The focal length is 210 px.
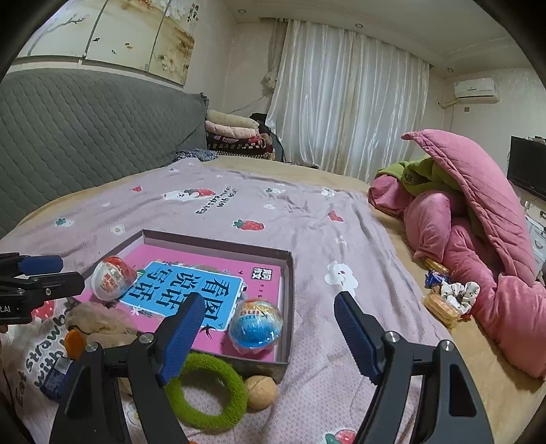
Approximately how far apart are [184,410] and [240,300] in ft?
0.56

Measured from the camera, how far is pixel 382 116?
2.19 m

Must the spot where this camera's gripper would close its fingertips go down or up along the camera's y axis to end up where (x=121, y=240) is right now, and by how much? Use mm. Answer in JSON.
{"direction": "up", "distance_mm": 33}

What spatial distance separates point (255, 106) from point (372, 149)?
5.502 ft

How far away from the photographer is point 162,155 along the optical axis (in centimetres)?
113.4

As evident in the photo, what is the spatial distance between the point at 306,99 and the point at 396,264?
261.4cm

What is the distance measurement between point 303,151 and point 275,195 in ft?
6.95

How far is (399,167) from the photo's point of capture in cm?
85.4

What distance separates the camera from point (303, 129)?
243.8 centimetres

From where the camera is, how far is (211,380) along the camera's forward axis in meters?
0.17

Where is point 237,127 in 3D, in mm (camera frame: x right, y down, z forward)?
(-312, -1039, 1738)

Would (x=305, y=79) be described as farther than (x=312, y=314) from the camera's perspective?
Yes

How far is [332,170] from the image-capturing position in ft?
8.67

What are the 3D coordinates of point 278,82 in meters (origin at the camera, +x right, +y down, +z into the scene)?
(0.100, -2.014, 2.159)

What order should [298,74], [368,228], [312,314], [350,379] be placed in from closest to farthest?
[350,379], [312,314], [368,228], [298,74]

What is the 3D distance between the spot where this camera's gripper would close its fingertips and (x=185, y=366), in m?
0.10

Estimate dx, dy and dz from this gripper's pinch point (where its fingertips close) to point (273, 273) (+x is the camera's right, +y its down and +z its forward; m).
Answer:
(0.003, 0.020, 0.214)

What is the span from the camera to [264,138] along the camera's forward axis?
200.8 cm

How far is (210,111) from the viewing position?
1.67 meters

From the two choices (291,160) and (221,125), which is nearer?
(221,125)

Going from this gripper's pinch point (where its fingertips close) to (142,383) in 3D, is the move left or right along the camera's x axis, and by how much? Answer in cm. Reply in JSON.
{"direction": "left", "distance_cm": 4.4}

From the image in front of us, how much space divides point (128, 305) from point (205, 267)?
145mm

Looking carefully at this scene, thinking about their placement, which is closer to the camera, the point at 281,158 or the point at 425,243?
the point at 425,243

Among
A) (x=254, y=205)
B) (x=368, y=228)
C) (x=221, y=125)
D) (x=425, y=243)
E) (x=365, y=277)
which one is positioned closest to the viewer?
(x=365, y=277)

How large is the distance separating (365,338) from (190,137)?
1743 mm

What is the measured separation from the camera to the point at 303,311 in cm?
27.5

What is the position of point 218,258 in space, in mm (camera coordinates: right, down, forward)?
(-94, 34, 368)
